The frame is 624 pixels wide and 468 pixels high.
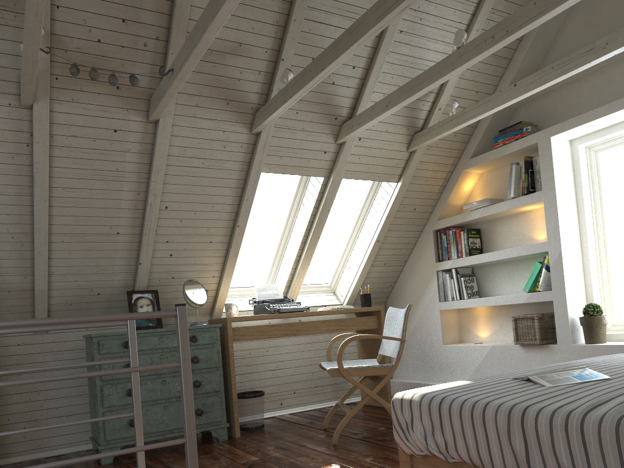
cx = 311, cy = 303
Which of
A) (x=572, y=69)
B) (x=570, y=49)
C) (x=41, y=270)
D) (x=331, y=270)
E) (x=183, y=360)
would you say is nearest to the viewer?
(x=183, y=360)

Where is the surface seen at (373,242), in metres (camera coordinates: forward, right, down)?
(4.27, 0.49, -0.49)

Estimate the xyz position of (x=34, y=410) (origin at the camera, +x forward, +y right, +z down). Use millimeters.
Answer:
(3460, -1792, 689)

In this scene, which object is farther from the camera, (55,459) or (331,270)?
(331,270)

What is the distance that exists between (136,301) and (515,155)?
278 centimetres

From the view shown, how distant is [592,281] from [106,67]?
3.08 metres

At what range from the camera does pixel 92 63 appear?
8.47 ft

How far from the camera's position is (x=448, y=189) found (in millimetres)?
4188

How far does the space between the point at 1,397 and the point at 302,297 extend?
233 cm

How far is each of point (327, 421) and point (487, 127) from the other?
7.78 feet

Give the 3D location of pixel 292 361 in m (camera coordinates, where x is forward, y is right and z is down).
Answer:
(4.42, -0.16, 0.48)

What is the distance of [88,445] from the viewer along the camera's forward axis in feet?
11.8

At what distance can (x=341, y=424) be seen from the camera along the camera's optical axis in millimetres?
3134

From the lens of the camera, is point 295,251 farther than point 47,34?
Yes

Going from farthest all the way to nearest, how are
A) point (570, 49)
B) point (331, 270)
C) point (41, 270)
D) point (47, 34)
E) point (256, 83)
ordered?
point (331, 270), point (570, 49), point (41, 270), point (256, 83), point (47, 34)

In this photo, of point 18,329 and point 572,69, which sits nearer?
point 18,329

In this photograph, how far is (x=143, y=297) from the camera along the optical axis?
3.49m

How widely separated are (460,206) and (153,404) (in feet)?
9.15

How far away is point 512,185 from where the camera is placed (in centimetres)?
365

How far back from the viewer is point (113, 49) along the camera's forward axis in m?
2.58

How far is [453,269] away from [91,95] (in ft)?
9.18

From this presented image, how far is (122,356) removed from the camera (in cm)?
322

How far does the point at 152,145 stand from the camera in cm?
299
